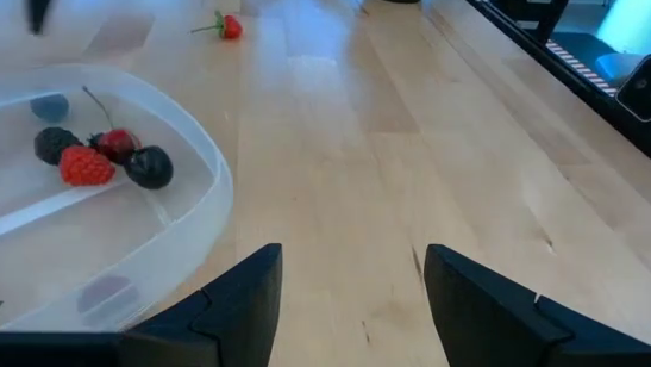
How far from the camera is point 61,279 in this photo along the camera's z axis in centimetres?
17.6

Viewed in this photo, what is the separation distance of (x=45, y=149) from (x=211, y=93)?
0.131 metres

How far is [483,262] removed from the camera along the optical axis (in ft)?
0.721

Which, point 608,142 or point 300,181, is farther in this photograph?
point 608,142

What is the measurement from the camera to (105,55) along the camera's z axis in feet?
1.136

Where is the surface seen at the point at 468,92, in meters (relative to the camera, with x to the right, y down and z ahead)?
(0.136, -0.087, 0.374)

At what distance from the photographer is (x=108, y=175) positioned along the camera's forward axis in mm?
221

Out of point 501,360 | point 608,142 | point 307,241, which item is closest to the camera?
point 501,360

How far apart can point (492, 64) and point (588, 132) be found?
12.9 centimetres

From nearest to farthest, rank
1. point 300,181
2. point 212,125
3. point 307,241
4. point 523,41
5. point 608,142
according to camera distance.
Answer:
point 307,241 → point 300,181 → point 212,125 → point 608,142 → point 523,41

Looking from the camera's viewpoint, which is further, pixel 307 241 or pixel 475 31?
pixel 475 31

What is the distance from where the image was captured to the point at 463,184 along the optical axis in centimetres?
27.1

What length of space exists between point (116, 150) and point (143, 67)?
0.148m

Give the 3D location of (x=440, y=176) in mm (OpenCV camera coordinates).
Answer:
(81, -4, 273)

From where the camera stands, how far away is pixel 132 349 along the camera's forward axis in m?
0.034

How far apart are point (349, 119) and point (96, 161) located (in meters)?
0.183

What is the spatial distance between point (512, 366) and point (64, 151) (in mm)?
244

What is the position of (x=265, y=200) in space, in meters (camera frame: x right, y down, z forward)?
(-0.037, 0.011, 0.235)

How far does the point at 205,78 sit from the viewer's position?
1.103 feet

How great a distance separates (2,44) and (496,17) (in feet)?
1.860

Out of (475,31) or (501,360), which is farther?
(475,31)

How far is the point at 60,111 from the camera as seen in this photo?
272mm

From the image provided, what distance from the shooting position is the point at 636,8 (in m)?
2.090
